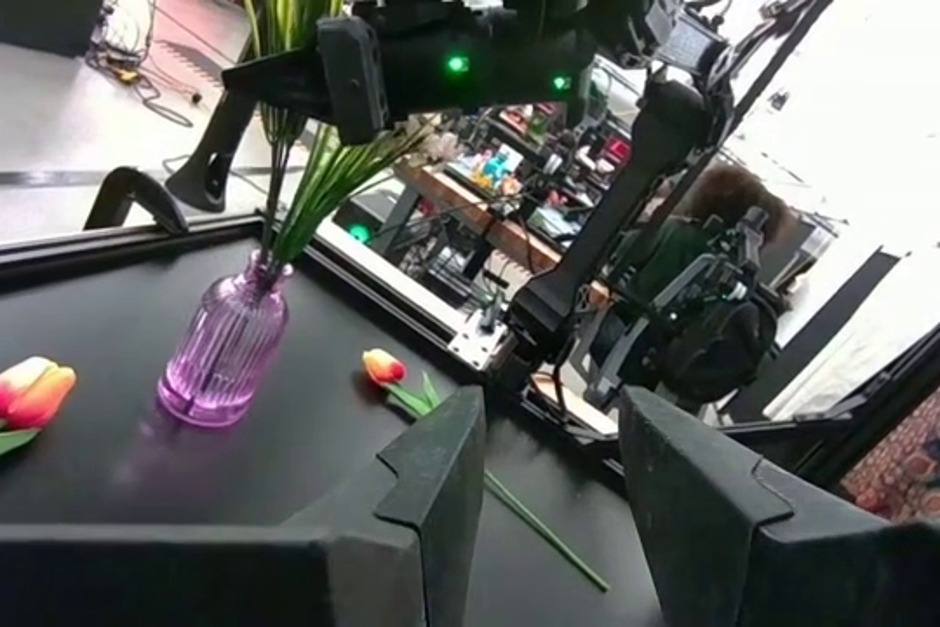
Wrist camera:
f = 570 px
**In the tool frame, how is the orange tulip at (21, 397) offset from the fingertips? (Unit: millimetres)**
Measured from the fingertips in gripper coordinates, the orange tulip at (21, 397) lies 278 millimetres left, 91 millimetres down and 176 millimetres forward.

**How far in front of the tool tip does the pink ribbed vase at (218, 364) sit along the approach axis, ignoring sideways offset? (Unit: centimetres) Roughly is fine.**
Around 25 centimetres to go.

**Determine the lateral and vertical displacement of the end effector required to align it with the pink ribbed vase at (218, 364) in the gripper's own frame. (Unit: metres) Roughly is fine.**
In the end effector's frame, pointing the fingers straight at the pink ribbed vase at (218, 364) calls for a shift of 0.21 metres left and 0.11 metres down.

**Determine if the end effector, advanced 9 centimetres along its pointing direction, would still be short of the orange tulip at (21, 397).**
yes

